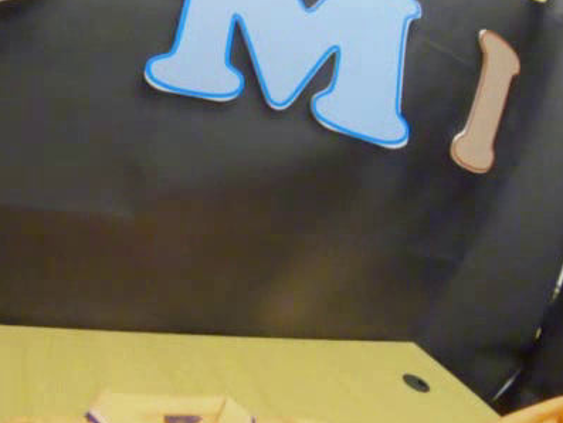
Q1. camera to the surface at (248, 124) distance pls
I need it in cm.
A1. 57.3

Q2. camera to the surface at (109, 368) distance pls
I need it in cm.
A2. 49.1

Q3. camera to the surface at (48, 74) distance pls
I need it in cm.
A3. 45.8

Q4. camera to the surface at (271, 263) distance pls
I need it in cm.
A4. 66.1

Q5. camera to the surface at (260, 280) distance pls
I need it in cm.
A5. 66.1

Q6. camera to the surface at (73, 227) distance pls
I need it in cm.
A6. 50.9

